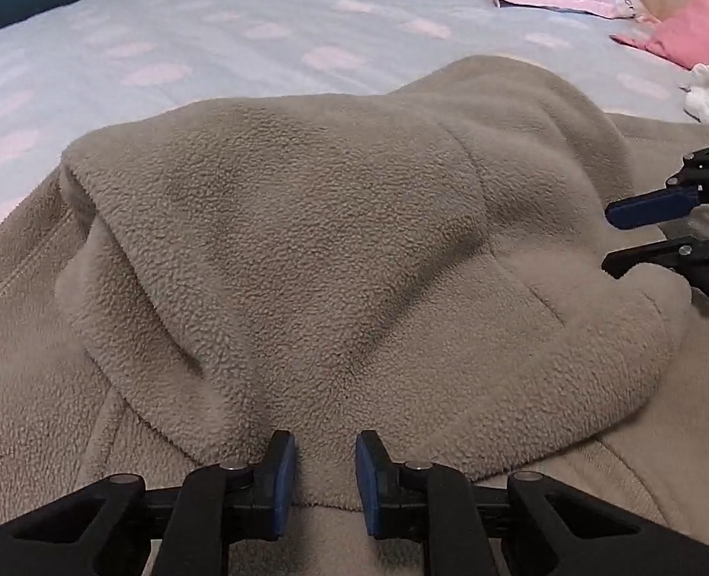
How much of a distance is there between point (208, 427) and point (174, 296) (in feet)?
0.14

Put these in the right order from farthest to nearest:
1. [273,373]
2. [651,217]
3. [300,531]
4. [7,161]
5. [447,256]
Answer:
[7,161] > [651,217] > [447,256] > [273,373] > [300,531]

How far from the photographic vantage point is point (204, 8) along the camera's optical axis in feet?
2.28

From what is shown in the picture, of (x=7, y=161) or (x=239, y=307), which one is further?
(x=7, y=161)

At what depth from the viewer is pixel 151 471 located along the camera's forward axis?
0.455 feet

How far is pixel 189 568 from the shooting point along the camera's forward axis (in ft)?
0.20

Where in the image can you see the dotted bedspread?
(124,41)

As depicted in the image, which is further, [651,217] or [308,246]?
[651,217]

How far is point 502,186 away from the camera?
214 mm

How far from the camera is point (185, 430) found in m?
0.14

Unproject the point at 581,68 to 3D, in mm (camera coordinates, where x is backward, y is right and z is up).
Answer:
(-515, 272, 266)

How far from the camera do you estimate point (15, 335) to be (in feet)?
0.59

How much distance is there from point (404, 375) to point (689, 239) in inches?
6.70

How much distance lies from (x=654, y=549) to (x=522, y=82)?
10.58 inches

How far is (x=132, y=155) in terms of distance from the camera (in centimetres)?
16.8

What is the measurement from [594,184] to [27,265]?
30.3 cm

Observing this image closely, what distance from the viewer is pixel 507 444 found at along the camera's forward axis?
5.79 inches

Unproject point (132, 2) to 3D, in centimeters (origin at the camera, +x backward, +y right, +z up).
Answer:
(-81.6, -43.4, 58.6)
